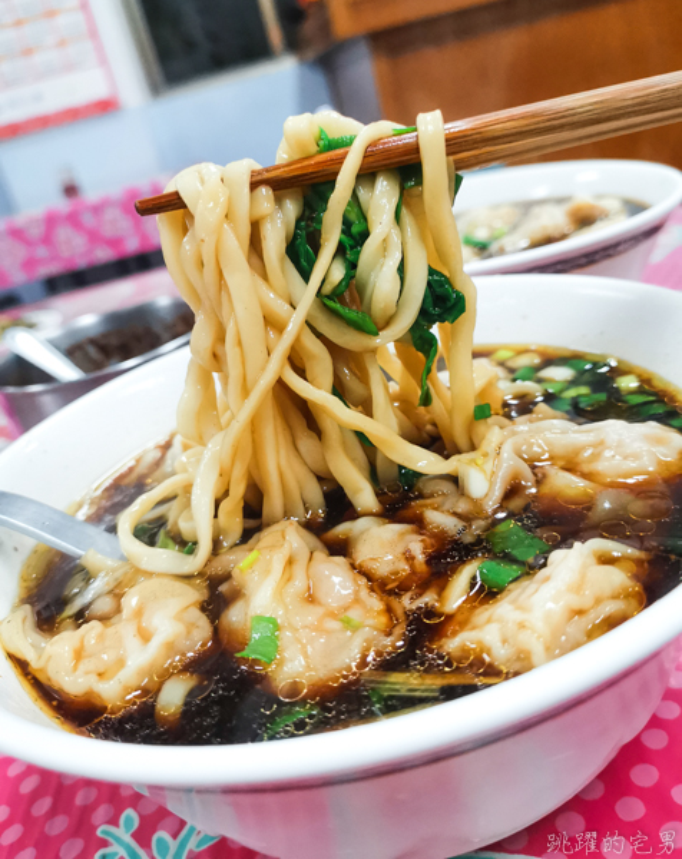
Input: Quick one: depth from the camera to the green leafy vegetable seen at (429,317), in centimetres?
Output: 26.0 centimetres.
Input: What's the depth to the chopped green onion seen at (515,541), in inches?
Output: 9.3 inches.
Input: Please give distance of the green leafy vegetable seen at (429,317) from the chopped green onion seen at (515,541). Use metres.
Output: 0.065 metres.
